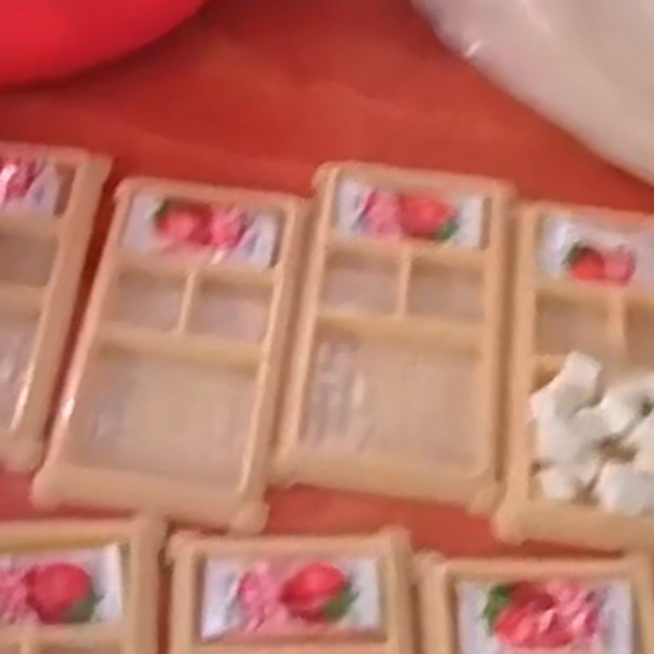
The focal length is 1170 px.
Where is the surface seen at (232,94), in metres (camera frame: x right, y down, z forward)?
(-0.041, -0.102, 0.504)

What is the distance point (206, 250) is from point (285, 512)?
0.350 feet

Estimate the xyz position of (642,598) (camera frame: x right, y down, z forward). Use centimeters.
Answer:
(10.1, 8.7, 39.1)

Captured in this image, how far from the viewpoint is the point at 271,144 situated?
0.491 metres

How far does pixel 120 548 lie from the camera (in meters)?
0.388

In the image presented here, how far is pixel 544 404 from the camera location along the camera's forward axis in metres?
0.417

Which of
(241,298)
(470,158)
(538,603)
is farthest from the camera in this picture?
(470,158)

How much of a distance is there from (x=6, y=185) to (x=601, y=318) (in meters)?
0.236

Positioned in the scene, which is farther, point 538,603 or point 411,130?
point 411,130

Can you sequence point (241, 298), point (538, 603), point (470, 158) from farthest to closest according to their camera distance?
point (470, 158)
point (241, 298)
point (538, 603)

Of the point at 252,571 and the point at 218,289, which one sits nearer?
the point at 252,571

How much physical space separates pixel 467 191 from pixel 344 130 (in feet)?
0.211

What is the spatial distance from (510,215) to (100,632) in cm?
21.9

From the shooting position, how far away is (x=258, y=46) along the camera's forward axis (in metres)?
0.517

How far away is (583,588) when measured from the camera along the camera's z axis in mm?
386

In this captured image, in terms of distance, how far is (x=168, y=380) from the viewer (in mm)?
426

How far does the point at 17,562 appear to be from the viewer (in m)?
0.385

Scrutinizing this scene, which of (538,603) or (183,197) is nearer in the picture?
(538,603)

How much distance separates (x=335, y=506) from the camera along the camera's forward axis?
41.1cm

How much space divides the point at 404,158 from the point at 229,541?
184 millimetres

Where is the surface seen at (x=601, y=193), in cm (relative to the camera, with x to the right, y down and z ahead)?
(11.1, -5.4, 47.6)

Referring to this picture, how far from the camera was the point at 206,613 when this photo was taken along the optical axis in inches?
14.97

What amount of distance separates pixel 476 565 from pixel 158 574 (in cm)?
10.4
